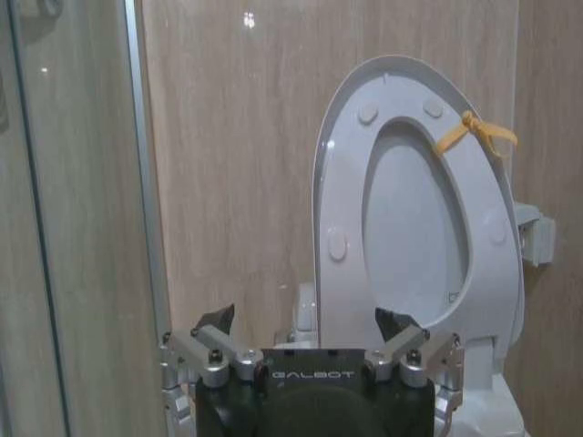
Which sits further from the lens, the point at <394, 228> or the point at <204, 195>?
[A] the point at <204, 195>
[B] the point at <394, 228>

A

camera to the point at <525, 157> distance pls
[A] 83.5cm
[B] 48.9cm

A

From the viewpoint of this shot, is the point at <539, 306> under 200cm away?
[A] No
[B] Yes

B

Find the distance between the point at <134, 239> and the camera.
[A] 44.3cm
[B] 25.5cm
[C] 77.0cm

C

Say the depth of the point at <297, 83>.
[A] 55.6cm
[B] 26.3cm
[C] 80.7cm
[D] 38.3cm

C

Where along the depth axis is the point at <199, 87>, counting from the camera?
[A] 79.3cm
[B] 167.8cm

A

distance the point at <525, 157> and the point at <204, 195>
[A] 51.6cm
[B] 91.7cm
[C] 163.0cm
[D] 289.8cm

B

